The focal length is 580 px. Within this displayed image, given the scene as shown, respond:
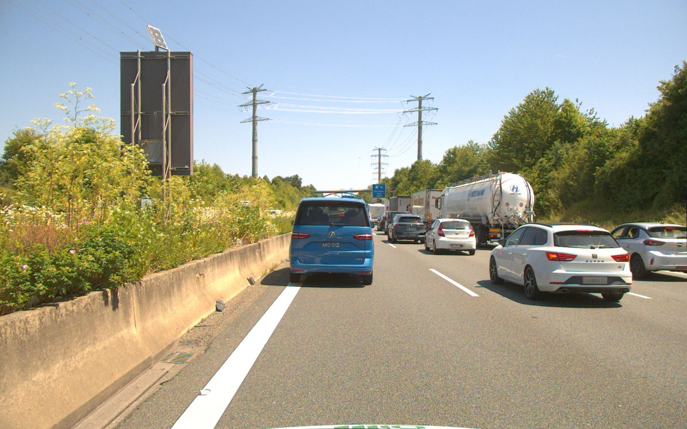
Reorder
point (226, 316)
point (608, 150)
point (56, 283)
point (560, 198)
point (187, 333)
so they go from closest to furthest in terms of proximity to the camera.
point (56, 283)
point (187, 333)
point (226, 316)
point (608, 150)
point (560, 198)

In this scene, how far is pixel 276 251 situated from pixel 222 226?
488 centimetres

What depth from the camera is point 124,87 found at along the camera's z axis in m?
10.2

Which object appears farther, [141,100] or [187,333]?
[141,100]

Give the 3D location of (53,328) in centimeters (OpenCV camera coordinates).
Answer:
(-220, 83, 430)

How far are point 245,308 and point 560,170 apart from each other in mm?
51514

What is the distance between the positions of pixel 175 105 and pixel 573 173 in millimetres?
49361

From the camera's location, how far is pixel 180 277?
7.71 metres

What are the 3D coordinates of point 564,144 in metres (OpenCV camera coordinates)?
(22.47, -6.62, 60.35)

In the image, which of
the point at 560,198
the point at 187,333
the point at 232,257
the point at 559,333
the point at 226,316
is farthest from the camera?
the point at 560,198

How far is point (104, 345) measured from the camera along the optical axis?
16.8 ft

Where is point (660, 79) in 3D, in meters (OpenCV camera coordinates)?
(20.89, -8.41, 38.75)

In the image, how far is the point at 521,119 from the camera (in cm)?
7072

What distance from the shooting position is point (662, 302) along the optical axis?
422 inches

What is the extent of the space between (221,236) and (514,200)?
2098cm

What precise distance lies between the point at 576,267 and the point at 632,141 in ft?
122

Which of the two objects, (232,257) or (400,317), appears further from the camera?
(232,257)

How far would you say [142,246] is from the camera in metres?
6.17

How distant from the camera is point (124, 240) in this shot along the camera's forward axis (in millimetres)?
6007

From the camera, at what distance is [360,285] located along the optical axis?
12.7 m

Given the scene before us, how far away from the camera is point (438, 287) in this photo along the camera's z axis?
1246cm

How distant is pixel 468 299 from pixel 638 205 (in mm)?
32077

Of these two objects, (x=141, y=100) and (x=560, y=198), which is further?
(x=560, y=198)
